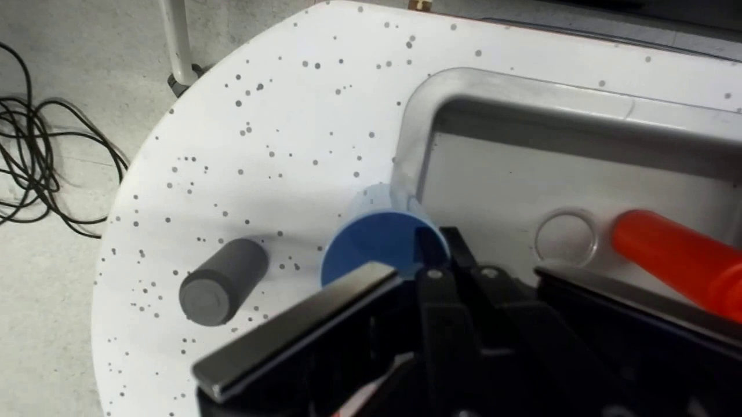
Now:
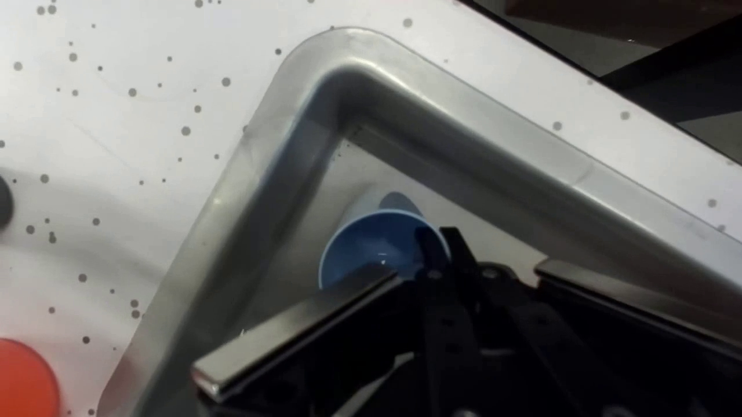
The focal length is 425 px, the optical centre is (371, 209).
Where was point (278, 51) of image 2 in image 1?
[398, 103]
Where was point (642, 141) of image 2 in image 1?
[665, 71]
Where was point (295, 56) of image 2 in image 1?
[412, 103]
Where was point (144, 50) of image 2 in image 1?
[313, 133]
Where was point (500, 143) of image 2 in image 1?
[565, 109]
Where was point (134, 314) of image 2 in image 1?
hidden
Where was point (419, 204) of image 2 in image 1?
[506, 159]
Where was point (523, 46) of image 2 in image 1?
[562, 38]
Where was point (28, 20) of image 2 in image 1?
[236, 141]
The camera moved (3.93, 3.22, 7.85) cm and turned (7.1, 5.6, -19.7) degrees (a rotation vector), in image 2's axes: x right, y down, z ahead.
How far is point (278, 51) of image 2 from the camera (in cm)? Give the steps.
Match in image 1: (398, 103)
Lens distortion: small
With the camera's turn undone = (398, 103) rotated by (-7.1, -5.6, 19.7) degrees = (381, 165)
Shift in y = 165 - 51 = 114 px
Pixels from centre = 165 - 209 = -44 px
Depth = (focal length × move down - pixels from centre × move ahead) / shift = (425 × 3.22 - (-44) × 7.85) / 114 = (1368.5 - (-345.4)) / 114 = 1713.9 / 114 = 15.0 cm
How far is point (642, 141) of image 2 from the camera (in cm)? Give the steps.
Match in image 1: (665, 71)
Lens distortion: small
With the camera's turn undone = (665, 71) rotated by (-7.1, -5.6, 19.7) degrees = (621, 224)
Shift in y = 224 - 141 = 83 px
Pixels from centre = 224 - 209 = 15 px
Depth = (focal length × move down - pixels from centre × move ahead) / shift = (425 × 3.22 - 15 × 7.85) / 83 = (1368.5 - 117.75) / 83 = 1250.75 / 83 = 15.1 cm
